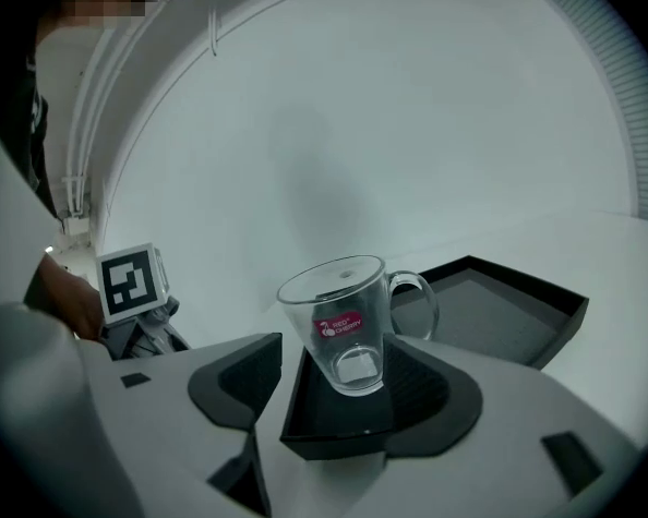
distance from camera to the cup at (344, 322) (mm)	88
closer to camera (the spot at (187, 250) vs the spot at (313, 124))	spot at (313, 124)
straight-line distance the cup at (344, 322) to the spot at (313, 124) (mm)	437
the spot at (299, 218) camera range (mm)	396
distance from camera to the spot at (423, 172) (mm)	360
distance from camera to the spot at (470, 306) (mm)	172
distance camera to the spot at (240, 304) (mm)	472
